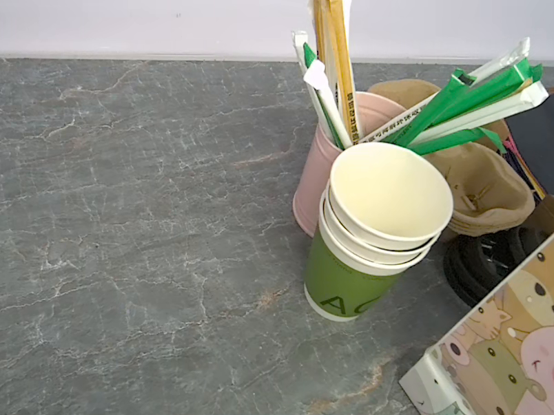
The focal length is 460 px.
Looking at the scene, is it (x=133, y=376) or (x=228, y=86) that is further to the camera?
(x=228, y=86)

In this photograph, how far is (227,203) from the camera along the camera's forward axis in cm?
50.7

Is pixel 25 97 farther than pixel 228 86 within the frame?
No

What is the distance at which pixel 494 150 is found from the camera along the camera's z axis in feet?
1.87

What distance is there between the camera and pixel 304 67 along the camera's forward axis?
34.6cm

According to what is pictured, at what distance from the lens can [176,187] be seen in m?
0.51

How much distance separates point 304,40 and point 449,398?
276mm

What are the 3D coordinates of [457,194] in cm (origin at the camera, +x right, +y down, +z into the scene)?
(19.1, -1.2, 55.2)

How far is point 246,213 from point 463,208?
0.759 ft

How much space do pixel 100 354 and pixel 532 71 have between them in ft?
1.28

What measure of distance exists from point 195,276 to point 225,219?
76 millimetres

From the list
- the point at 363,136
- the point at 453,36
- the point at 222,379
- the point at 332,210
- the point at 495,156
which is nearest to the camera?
the point at 332,210

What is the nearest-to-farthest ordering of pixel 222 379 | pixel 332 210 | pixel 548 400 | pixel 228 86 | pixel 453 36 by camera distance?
pixel 548 400 < pixel 332 210 < pixel 222 379 < pixel 228 86 < pixel 453 36

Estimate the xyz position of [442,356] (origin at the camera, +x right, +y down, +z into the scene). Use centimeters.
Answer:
(12.0, 10.6, 37.3)

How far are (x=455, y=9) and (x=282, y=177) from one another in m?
0.39

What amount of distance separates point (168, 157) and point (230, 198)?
0.09 m

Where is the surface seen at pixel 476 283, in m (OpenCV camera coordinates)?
(0.184, 0.070, 0.481)

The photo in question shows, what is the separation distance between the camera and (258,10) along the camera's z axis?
665mm

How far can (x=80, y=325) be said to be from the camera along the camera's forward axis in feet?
1.27

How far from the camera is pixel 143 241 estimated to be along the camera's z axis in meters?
0.46

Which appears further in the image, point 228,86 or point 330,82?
point 228,86

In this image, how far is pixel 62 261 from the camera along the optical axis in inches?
16.61

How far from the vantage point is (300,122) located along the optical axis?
612 mm
